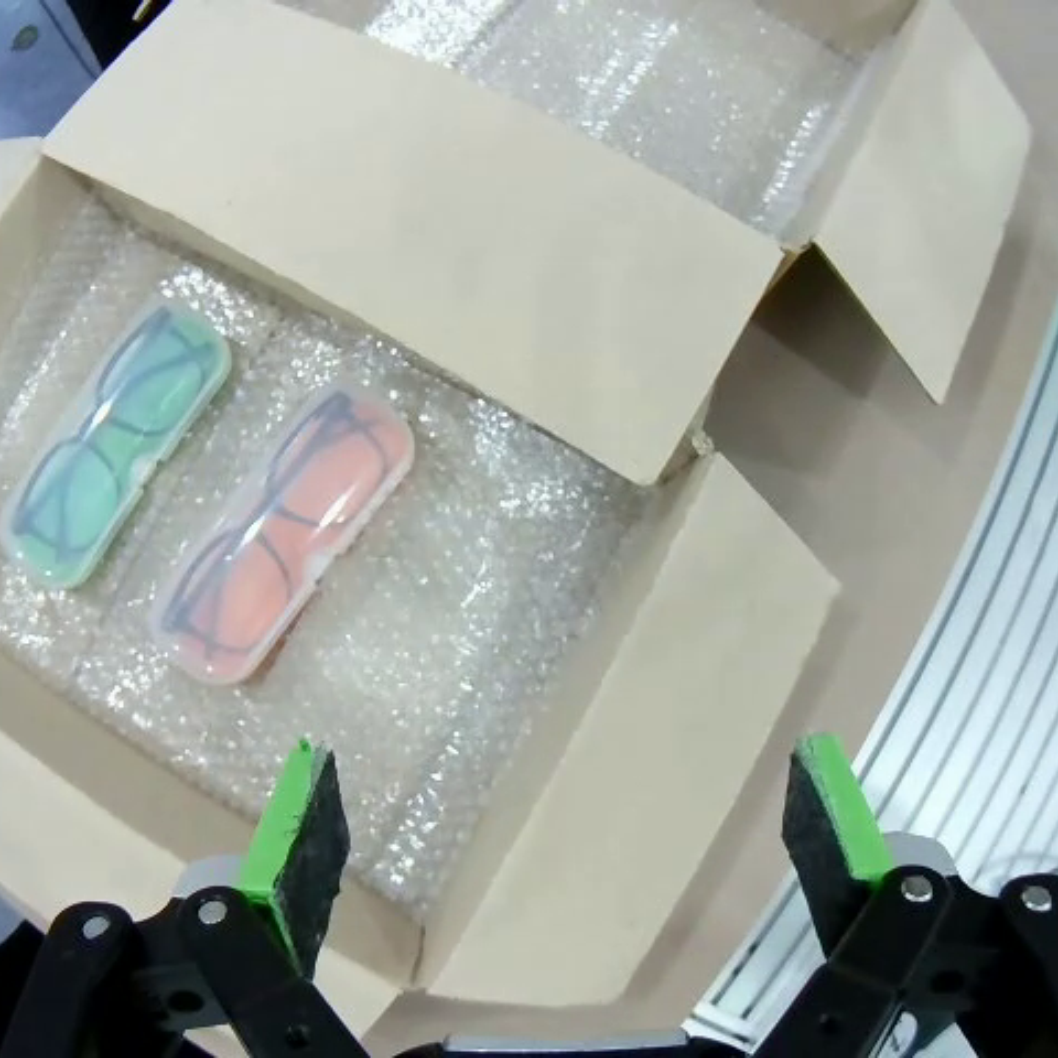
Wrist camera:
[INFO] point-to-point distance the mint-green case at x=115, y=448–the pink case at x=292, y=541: 5 inches
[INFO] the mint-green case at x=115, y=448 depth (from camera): 15 inches
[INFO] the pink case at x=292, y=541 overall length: 7 inches
